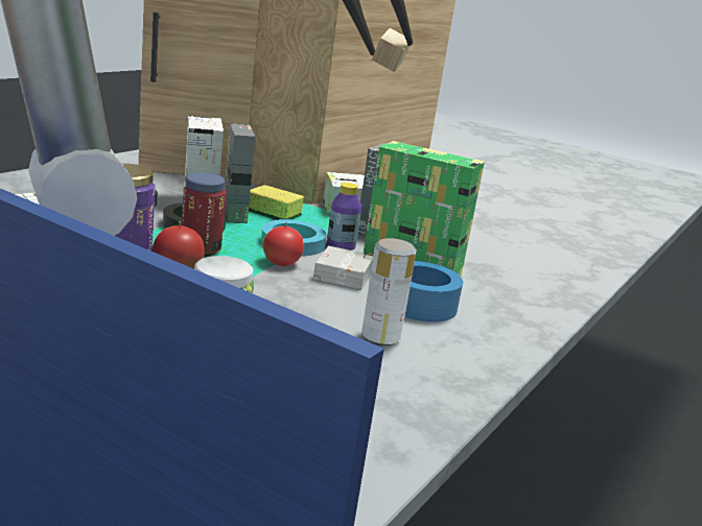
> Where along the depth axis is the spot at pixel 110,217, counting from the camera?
about 88 cm
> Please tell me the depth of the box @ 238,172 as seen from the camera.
about 135 cm
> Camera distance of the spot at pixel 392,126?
about 171 cm
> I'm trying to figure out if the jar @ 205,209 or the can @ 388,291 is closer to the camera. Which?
the can
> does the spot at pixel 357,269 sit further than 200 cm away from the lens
no
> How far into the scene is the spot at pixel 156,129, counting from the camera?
about 158 cm
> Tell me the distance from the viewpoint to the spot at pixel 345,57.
about 148 cm
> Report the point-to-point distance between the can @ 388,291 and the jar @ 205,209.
about 36 cm
